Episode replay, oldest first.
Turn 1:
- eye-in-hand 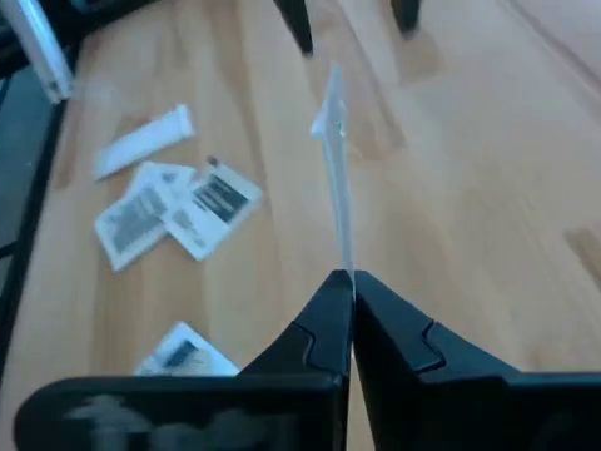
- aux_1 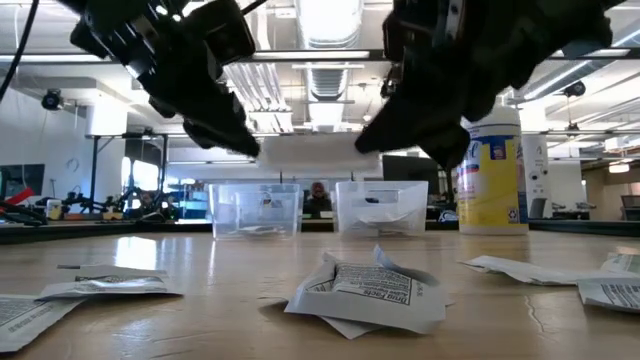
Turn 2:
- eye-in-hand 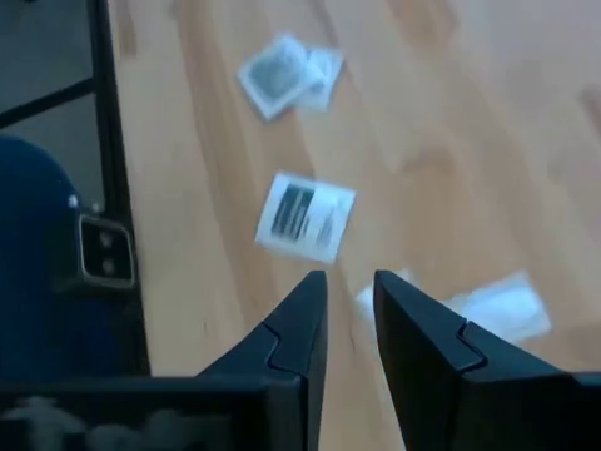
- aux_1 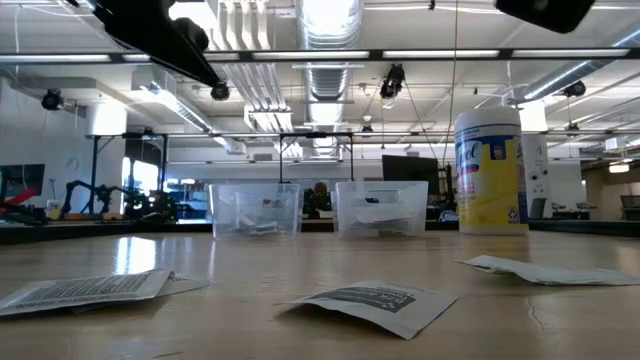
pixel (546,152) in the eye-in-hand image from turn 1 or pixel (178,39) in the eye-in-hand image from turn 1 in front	pixel (546,152) in the eye-in-hand image from turn 1
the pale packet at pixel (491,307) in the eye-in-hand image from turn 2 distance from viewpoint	0.229 m
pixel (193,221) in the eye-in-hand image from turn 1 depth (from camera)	0.257 m
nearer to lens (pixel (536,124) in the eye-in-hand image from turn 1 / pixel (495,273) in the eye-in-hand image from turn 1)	pixel (495,273) in the eye-in-hand image from turn 1
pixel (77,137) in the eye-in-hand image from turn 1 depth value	0.366 m
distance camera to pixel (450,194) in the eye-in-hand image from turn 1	0.204 m
